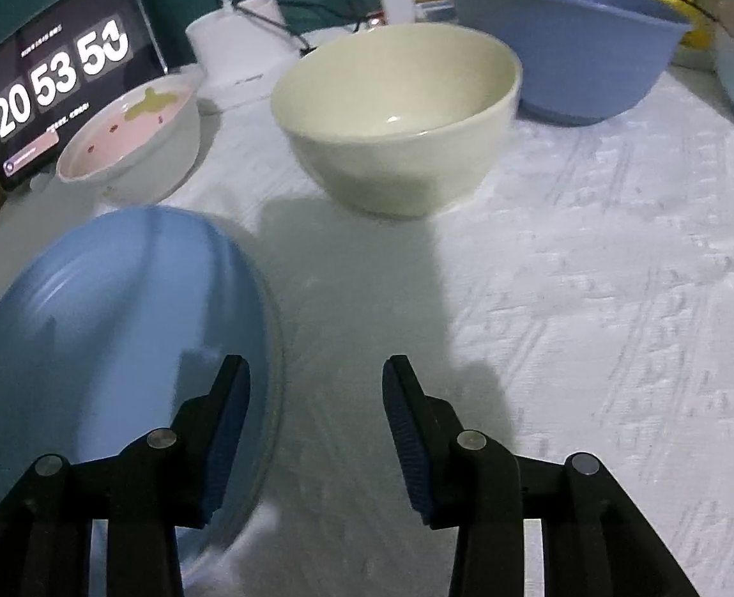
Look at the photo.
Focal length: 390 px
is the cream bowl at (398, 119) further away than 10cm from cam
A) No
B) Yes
B
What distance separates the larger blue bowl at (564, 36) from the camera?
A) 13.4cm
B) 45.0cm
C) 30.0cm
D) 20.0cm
A
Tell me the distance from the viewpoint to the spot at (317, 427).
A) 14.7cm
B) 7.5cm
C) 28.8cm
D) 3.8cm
A
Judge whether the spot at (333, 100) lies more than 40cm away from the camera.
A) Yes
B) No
B
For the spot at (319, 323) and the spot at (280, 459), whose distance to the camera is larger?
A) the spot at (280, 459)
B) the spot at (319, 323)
B
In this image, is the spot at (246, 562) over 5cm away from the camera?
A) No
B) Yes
B
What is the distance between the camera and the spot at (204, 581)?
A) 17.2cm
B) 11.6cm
B
